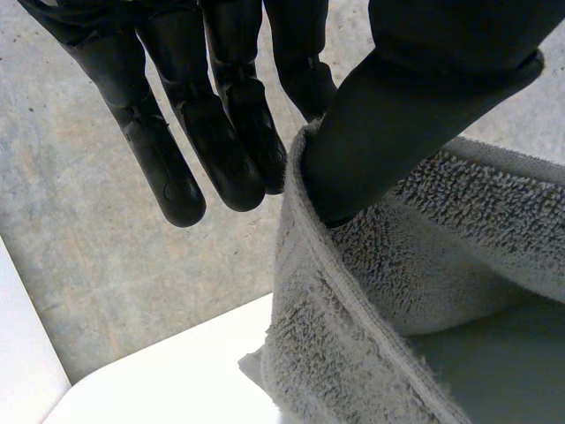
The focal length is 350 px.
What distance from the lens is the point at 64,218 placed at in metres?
0.612

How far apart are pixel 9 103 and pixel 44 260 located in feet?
0.908

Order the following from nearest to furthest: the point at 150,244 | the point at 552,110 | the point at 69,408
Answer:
the point at 69,408
the point at 150,244
the point at 552,110

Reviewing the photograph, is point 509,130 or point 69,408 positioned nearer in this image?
point 69,408

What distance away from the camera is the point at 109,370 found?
1.950 feet

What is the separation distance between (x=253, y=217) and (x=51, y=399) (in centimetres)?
44.2

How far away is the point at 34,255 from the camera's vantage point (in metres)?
0.605

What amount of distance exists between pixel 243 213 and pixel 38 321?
401mm

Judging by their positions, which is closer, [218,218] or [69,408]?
[69,408]

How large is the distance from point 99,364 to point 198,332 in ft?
0.638

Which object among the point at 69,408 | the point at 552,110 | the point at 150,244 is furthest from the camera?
the point at 552,110

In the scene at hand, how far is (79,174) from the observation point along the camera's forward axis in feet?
2.017

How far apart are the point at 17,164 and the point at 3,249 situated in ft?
0.484

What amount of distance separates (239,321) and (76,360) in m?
0.311

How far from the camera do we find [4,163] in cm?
59.3

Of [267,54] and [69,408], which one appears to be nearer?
[69,408]

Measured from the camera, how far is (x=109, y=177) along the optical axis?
62.4 cm

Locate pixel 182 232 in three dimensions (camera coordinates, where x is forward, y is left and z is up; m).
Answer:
(0.650, 0.190, -0.034)

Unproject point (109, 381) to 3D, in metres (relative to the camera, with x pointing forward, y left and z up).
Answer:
(0.551, 0.280, -0.267)

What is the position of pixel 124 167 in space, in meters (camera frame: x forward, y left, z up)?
(0.628, 0.290, 0.087)

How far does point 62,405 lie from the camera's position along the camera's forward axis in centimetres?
52.9

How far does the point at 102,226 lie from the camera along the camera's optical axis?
2.048 feet

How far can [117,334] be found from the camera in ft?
2.083
